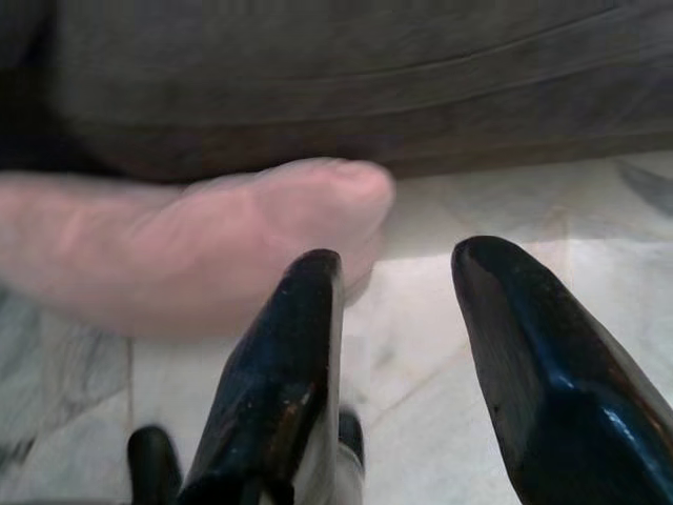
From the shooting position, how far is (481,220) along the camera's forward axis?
73.8 centimetres

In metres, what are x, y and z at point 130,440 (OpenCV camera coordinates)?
(-0.321, 0.294, 0.650)

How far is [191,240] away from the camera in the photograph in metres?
0.396

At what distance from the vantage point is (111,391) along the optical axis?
2.206 ft

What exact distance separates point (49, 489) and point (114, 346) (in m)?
0.226

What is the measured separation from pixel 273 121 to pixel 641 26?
29.9 cm

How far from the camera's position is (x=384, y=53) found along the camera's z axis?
32.1cm

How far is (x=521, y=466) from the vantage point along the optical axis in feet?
0.222

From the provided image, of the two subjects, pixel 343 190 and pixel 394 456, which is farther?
pixel 394 456

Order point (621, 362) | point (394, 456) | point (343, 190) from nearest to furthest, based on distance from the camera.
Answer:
point (621, 362) → point (343, 190) → point (394, 456)

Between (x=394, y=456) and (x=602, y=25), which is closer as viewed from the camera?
(x=602, y=25)

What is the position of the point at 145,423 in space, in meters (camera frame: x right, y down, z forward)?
(-0.304, 0.273, 0.662)

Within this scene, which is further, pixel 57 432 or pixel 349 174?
pixel 57 432

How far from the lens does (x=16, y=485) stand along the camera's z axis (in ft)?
2.132

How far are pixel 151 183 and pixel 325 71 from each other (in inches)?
8.02

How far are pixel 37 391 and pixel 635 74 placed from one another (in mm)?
884

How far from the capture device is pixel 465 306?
95 millimetres

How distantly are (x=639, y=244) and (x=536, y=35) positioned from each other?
56.2 cm

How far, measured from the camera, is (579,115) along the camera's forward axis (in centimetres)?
40.6

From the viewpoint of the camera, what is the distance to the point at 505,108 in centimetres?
38.3

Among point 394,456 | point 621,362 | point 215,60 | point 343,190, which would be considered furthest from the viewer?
point 394,456

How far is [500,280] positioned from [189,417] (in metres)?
0.694

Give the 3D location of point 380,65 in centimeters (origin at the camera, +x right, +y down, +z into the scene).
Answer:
(3.1, -14.2, 32.7)
